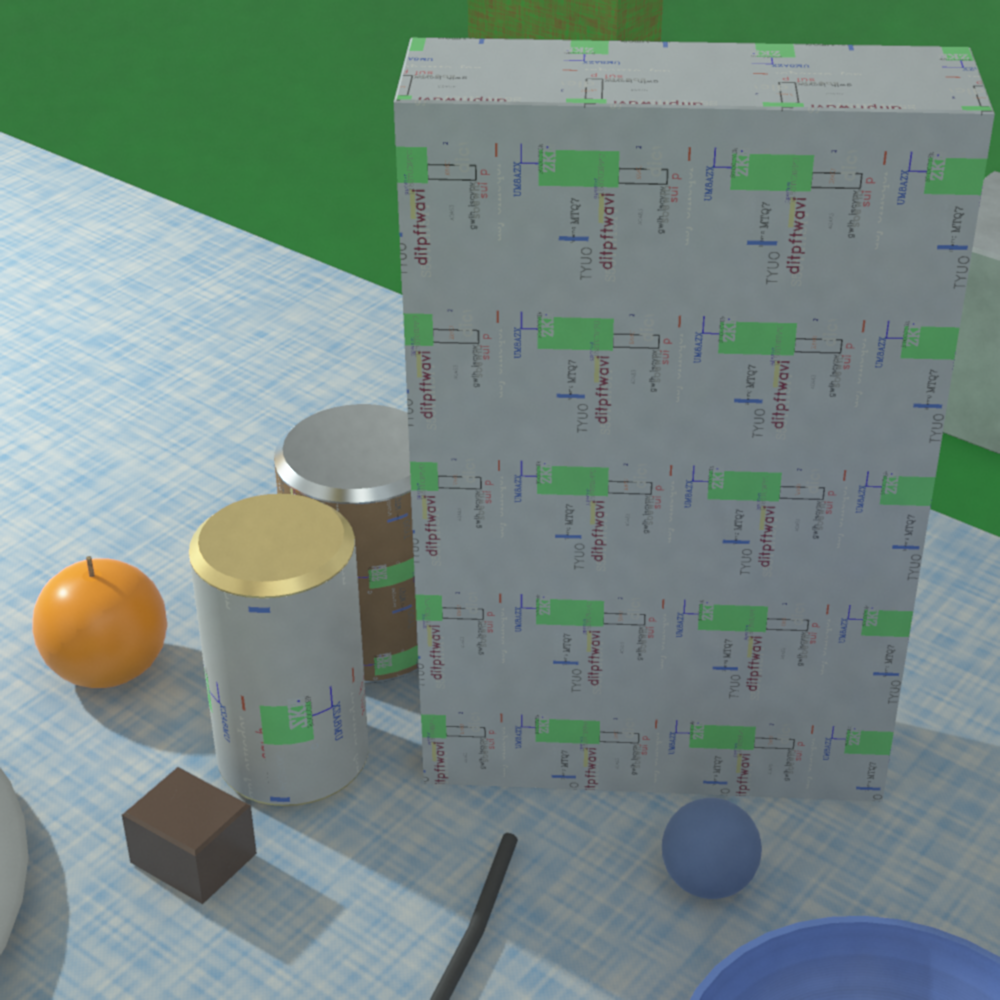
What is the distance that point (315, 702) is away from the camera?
74.6 centimetres

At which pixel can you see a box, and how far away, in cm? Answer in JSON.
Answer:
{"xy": [676, 400], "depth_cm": 66.7}

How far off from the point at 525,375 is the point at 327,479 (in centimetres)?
15.0

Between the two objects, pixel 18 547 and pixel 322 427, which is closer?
pixel 322 427

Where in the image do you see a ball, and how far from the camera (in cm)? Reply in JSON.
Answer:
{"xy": [711, 848], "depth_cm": 71.4}

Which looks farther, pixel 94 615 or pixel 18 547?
pixel 18 547

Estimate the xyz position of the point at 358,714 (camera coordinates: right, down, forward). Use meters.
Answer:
(-0.060, 0.090, 0.774)

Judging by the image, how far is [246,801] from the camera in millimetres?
784

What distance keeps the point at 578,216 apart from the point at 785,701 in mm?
235

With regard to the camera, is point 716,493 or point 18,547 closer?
point 716,493

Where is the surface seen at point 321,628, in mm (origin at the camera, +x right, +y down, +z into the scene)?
(-71, 51, 727)

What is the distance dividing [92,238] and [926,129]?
720 mm

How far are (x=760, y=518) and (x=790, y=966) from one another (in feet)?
0.55

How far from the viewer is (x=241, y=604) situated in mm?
713

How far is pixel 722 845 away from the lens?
2.343 feet

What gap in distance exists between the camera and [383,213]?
8.384 feet

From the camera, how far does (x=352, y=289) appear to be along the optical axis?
113.8cm

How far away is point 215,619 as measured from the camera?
725 mm

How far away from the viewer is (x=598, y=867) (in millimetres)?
752
